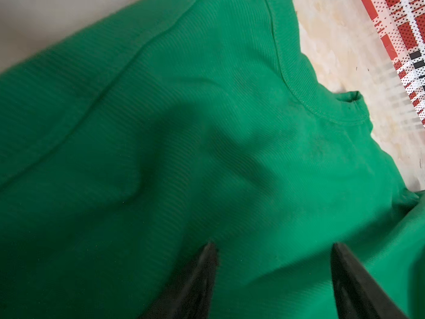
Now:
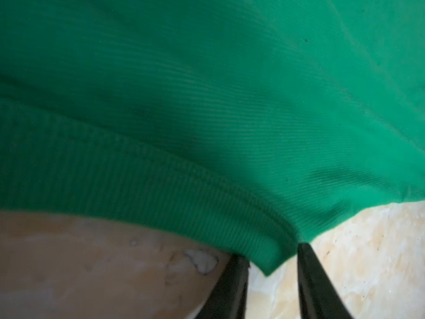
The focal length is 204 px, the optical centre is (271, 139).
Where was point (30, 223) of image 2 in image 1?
out of view
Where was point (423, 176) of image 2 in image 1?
out of view
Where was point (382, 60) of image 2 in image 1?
hidden
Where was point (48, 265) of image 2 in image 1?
out of view
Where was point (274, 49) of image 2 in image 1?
out of view
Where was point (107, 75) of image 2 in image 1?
out of view
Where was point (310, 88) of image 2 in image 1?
out of view
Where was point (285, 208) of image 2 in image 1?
out of view
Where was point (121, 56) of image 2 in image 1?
out of view
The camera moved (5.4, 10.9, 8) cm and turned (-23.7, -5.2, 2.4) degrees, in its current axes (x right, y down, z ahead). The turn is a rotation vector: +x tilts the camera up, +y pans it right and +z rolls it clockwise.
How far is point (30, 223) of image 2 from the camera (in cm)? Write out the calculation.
Same point in image 1: out of view, so can't triangulate
Depth by eye ≈ 5.5 cm
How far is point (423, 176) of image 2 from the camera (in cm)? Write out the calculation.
Same point in image 1: out of view, so can't triangulate
Depth by eye ≈ 23.2 cm
